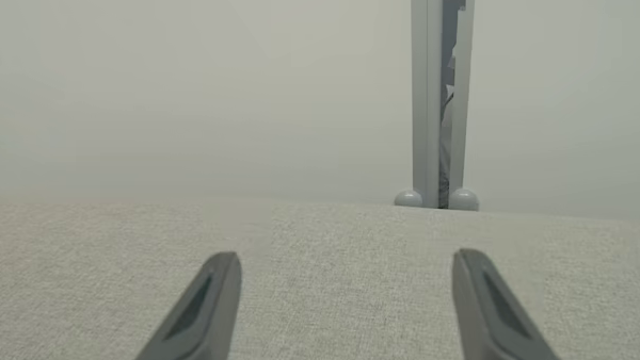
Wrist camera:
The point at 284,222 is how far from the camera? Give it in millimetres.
405 millimetres, roughly.
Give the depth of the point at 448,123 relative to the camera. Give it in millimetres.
The point at 448,123 sits about 683 millimetres away.
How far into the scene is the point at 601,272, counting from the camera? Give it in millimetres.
Roughly 310 millimetres from the viewpoint.
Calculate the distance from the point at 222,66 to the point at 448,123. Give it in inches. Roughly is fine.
Just about 12 inches.
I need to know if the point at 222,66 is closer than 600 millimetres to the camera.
nope
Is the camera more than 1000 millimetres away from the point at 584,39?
nope
